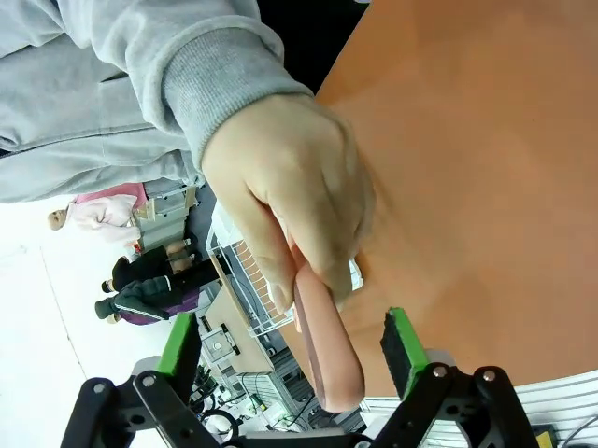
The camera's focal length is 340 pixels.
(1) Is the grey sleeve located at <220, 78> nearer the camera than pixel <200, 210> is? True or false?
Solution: true
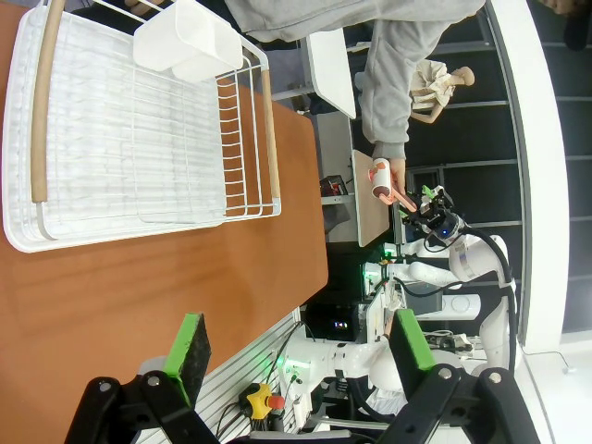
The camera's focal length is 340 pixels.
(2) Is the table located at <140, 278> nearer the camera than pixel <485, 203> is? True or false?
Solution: true
